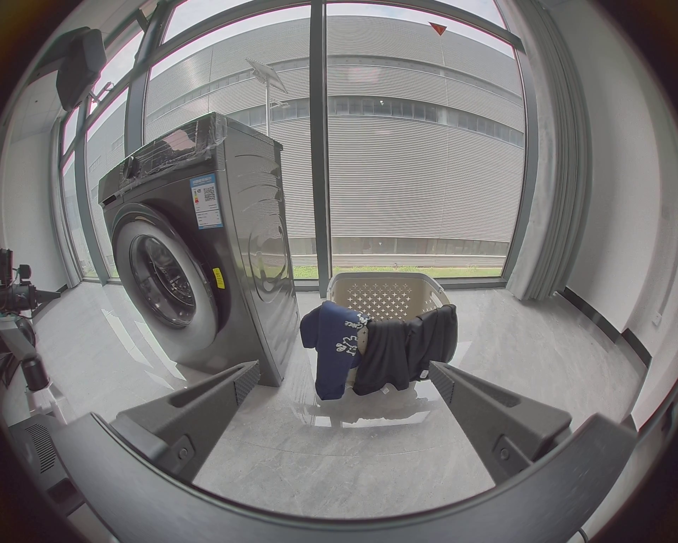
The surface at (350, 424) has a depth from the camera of 19.3 inches.
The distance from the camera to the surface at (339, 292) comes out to 27.9 inches.
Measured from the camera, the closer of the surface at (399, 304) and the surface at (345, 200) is the surface at (399, 304).
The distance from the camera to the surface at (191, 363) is 23.6 inches.
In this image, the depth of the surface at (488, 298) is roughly 42.9 inches.
